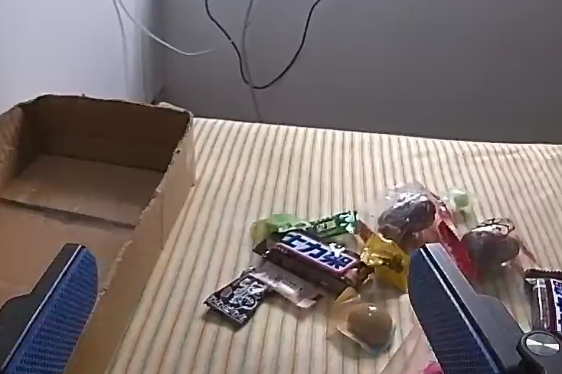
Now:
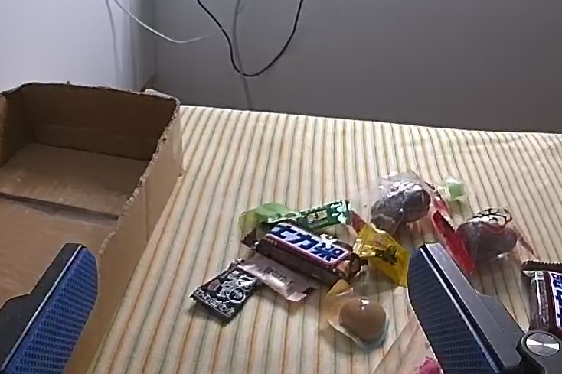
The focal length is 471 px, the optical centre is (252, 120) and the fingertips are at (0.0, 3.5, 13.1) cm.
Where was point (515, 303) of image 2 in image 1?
[517, 306]
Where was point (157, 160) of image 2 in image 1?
[171, 171]
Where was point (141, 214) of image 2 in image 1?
[156, 224]
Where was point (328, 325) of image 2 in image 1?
[336, 330]
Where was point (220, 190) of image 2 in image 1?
[231, 201]
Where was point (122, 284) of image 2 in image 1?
[137, 292]
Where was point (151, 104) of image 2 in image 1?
[165, 116]
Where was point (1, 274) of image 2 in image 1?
[14, 281]
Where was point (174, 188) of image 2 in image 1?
[186, 198]
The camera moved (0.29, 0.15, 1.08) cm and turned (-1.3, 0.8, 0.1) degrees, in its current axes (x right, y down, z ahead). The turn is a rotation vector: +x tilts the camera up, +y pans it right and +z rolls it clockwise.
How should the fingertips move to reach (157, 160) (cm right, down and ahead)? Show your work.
In image 1: (171, 171)
Lens distortion: small
Without the rotation = (171, 171) rotated by (1.3, -0.8, -0.1) degrees = (164, 160)
Disparity in x = 164 - 157 = 7 px, too small to triangulate
Estimated depth ≈ 29.5 cm
Right of the camera = (x - centre x) × depth / focal length = (157 - 252) × 29.5 / 471 = -6.0 cm
Down from the camera = (y - centre y) × depth / focal length = (160 - 120) × 29.5 / 471 = 2.5 cm
Offset = (right, down, depth) - fingertips = (-6.0, 2.5, 29.5) - (0.0, 3.5, 13.1) = (-6.0, -1.0, 16.4) cm
Would closing now pinch that exact spot? no
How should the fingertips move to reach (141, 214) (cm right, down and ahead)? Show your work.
In image 1: (156, 224)
Lens distortion: small
Without the rotation = (156, 224) rotated by (1.3, -0.8, -0.1) degrees = (150, 213)
Disparity in x = 150 - 141 = 9 px, too small to triangulate
Estimated depth ≈ 27.9 cm
Right of the camera ≈ -6.8 cm
Down from the camera ≈ 5.7 cm
Offset = (right, down, depth) - fingertips = (-6.8, 5.7, 27.9) - (0.0, 3.5, 13.1) = (-6.8, 2.2, 14.8) cm
Would closing now pinch that exact spot? no
